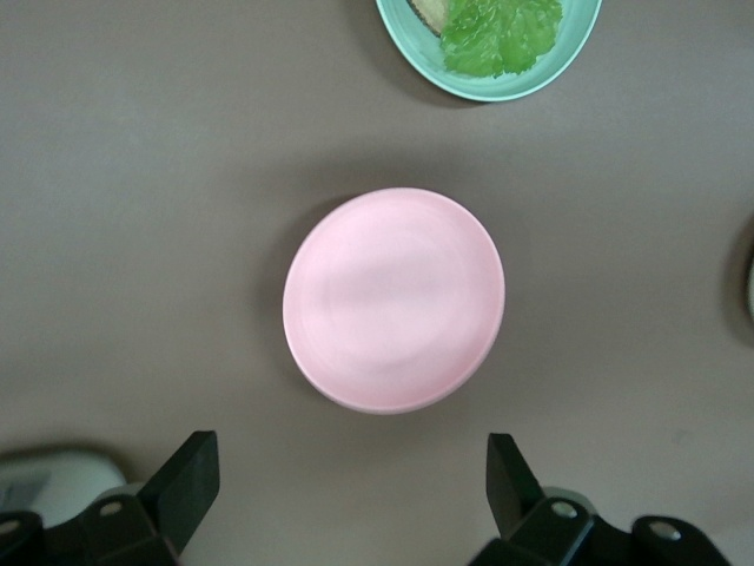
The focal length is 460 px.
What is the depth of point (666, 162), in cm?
45.8
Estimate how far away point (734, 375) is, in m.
0.556
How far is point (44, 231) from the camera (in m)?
0.338
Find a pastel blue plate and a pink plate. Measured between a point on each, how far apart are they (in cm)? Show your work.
Pastel blue plate: at (412, 35), depth ≈ 36.1 cm
Pink plate: at (394, 300), depth ≈ 41.7 cm
Gap across the image ≈ 21.2 cm
Depth gap = 41.7 - 36.1 = 5.6 cm
Straight-line distance = √(gap across the image² + depth gap²) = √(21.2² + 5.6²) = 21.9 cm
